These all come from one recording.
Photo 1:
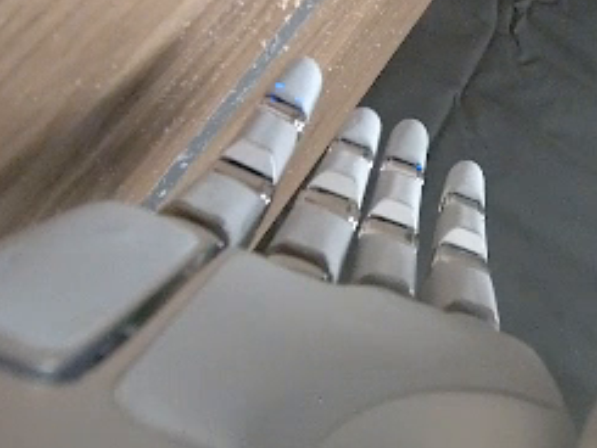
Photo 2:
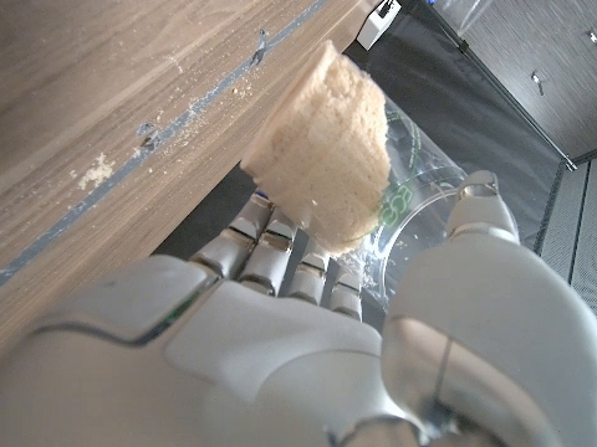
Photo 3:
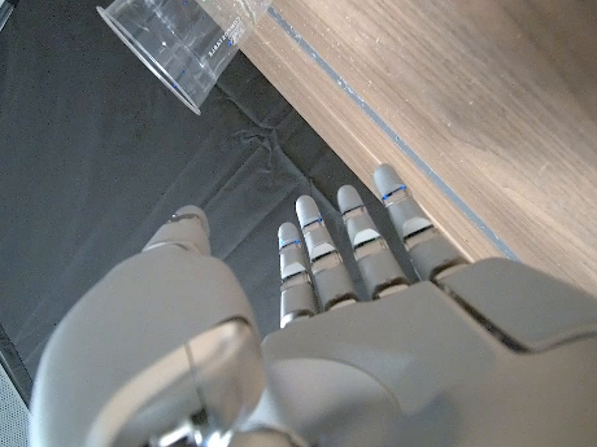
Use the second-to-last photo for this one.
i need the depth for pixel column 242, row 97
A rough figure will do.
About 0.41m.
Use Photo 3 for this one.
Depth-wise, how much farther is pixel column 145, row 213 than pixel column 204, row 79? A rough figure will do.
About 0.39m.
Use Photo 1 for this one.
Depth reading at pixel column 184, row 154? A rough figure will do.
About 0.27m.
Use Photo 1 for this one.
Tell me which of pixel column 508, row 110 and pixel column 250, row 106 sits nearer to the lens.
Pixel column 250, row 106.
